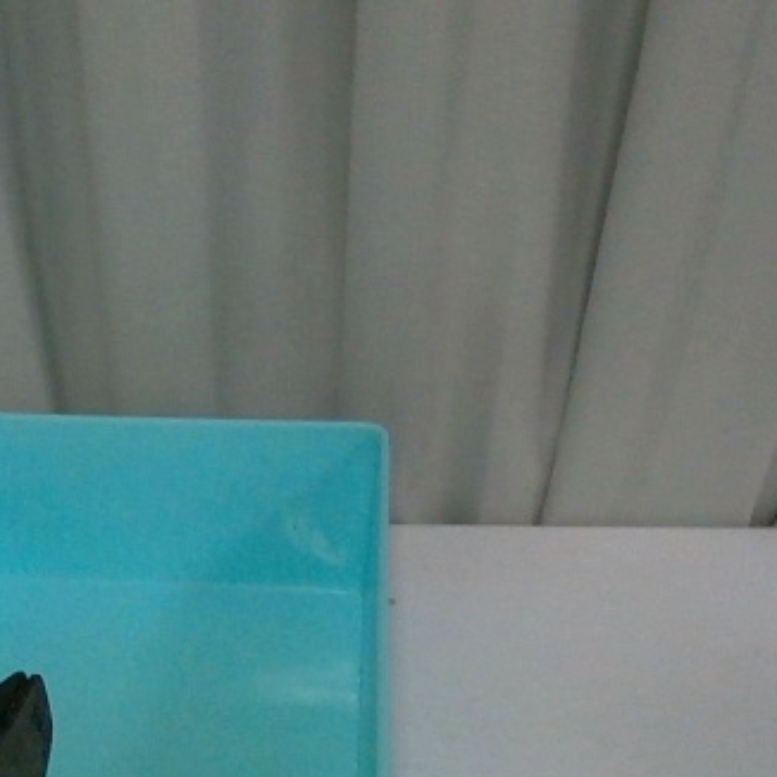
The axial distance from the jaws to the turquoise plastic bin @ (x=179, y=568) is 35 centimetres.
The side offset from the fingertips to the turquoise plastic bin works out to 9 centimetres to the left.
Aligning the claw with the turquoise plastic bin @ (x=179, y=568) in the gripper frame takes 9 centimetres to the left and 23 centimetres down.
